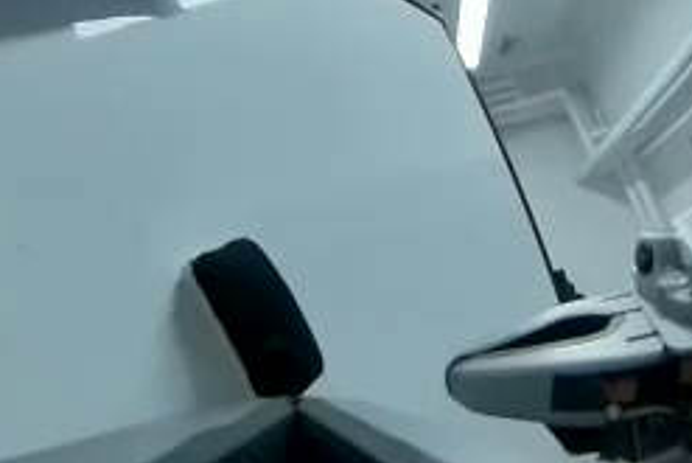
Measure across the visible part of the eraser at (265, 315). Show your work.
True span ≈ 4.9 cm
Edge pixels: (229, 336), (295, 300)
Span in pixels = √((295 - 229)² + (336 - 300)²) = 75 px
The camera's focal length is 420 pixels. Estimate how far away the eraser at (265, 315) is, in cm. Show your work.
Distance = focal length · true span / span in pixels = 420 · 4.9 / 75 = 27.4 cm
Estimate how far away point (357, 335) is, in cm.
34.6
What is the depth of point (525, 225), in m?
0.646
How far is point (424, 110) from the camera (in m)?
0.597
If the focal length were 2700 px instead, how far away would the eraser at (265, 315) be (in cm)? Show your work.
Distance = focal length · true span / span in pixels = 2700 · 4.9 / 75 = 176.4 cm
